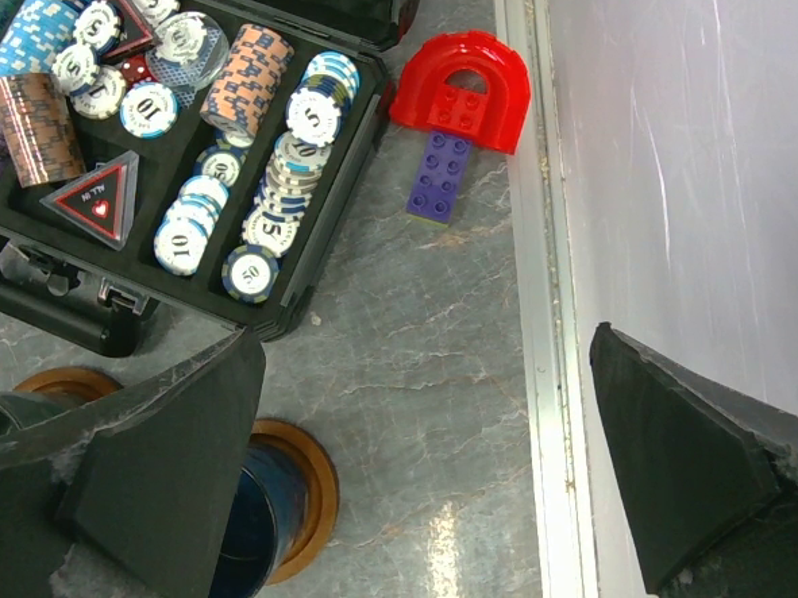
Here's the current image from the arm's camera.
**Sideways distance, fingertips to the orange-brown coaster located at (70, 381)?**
left 26 centimeters

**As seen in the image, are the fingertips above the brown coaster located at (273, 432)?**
yes

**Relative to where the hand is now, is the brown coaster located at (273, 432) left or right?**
left

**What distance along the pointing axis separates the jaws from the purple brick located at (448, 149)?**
26 centimeters

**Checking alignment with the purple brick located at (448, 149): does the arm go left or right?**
right

